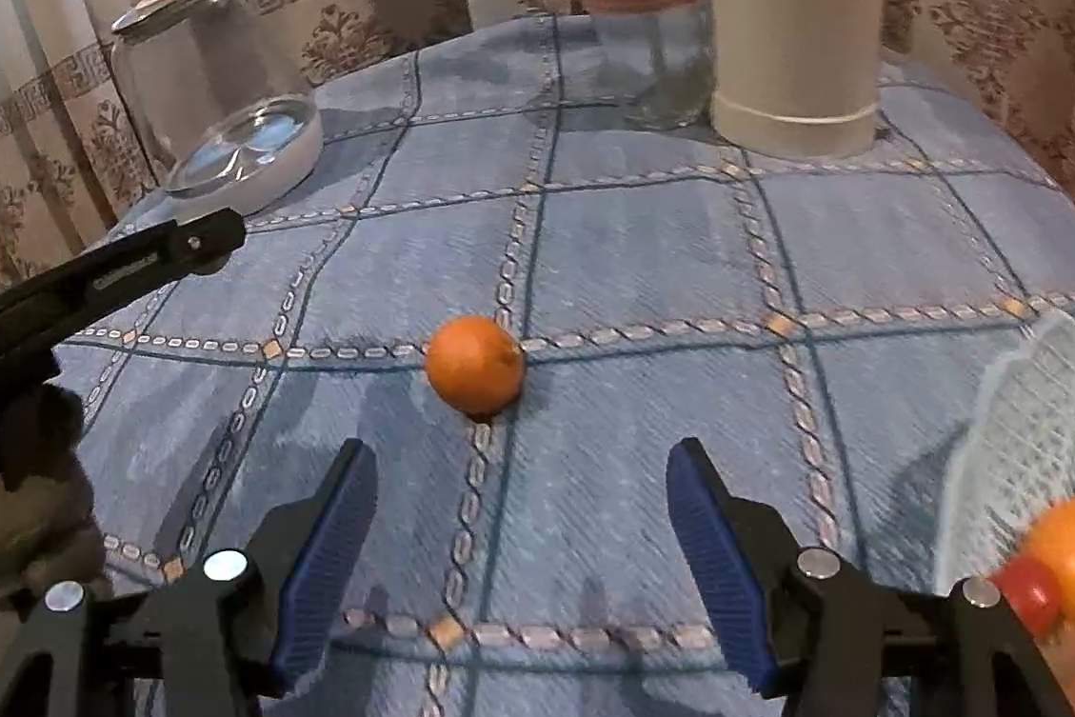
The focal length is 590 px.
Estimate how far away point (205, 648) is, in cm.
5.7
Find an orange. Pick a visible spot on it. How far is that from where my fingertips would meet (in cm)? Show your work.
Where the fingertips would meet: pixel (520, 464), depth ≈ 12.9 cm
Orange: pixel (473, 366), depth ≈ 22.2 cm
Forward = object depth - fingertip depth = 22.2 - 12.9 = 9.3 cm
Right of the fingertips ≈ -1.7 cm
Down from the fingertips ≈ -1.3 cm
Straight-line distance = sqrt(forward^2 + right^2 + down^2) = sqrt(9.3^2 + (-1.7)^2 + (-1.3)^2) = 9.5 cm
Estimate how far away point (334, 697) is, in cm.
15.7
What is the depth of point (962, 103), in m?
0.357
